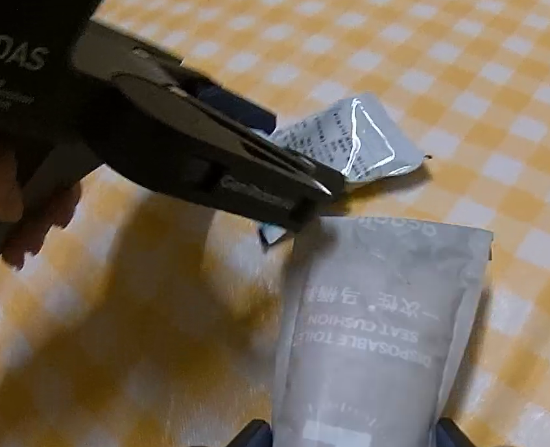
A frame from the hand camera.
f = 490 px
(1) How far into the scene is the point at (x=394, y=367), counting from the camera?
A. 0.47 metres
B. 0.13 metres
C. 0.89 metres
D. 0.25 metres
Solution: B
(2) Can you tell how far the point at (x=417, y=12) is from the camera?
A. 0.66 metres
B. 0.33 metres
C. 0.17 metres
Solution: B
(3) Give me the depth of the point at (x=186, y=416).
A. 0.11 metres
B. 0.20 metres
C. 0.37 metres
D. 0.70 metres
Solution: B
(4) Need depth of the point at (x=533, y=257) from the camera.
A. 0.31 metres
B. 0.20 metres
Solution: B
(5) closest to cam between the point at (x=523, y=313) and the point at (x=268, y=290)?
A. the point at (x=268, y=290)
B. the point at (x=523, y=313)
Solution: B
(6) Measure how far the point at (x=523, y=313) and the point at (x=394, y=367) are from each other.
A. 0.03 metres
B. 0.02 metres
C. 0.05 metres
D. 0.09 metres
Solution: D
